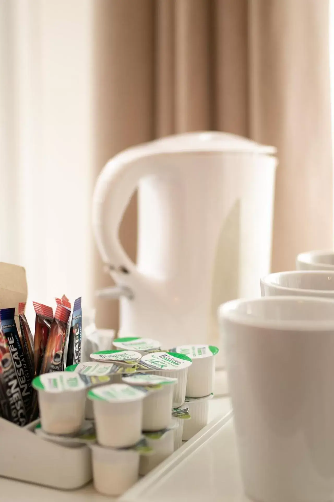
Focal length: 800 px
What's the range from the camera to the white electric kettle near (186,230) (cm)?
71.9

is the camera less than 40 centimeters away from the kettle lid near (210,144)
Nope

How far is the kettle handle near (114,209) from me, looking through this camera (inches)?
28.5

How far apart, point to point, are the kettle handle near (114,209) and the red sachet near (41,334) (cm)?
20.3

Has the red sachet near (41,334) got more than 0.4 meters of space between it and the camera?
Yep

